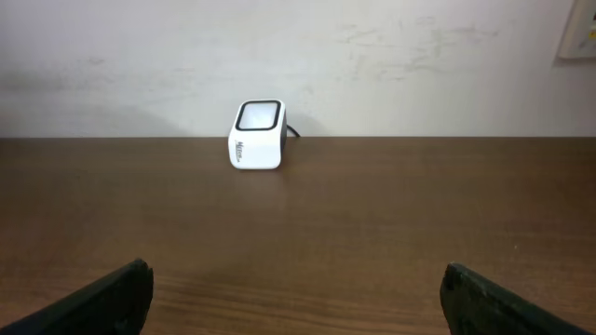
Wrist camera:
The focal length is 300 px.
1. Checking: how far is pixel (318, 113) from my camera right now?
61.7 centimetres.
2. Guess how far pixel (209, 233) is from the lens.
38.3 centimetres.
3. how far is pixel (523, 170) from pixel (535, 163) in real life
3.9 centimetres.
